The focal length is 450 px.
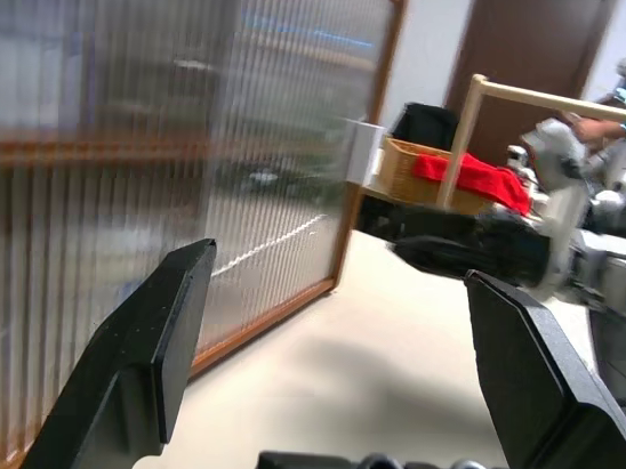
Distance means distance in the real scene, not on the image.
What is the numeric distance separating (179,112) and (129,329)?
7.14 inches

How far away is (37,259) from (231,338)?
195mm

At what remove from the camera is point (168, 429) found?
0.257 ft

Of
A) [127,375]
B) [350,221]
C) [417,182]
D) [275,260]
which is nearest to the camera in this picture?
[127,375]

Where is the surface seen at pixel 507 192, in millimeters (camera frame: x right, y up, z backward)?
(477, 104, -1096)

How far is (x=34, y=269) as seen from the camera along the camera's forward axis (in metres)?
0.188

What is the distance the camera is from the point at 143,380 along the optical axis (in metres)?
0.070

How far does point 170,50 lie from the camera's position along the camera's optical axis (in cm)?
21.5

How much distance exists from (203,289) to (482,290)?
6.5cm

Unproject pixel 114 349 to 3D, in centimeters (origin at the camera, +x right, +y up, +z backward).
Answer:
(-3.1, -1.8, -7.0)

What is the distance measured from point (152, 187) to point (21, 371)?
10.3 centimetres

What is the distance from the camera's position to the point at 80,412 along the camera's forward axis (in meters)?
0.063

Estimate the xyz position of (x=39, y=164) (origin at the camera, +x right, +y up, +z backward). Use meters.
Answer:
(-0.108, 0.028, -0.177)

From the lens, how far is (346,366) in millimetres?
391

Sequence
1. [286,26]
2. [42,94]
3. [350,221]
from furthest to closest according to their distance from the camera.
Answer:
[350,221]
[286,26]
[42,94]

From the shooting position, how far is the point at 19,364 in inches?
7.66

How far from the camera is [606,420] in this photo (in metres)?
0.069

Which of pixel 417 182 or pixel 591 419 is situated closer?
pixel 591 419

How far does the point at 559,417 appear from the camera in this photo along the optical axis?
73 millimetres

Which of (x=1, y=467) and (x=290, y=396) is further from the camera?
(x=290, y=396)

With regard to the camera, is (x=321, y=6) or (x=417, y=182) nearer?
(x=321, y=6)

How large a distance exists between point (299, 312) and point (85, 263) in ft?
0.916

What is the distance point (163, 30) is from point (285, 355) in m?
0.274
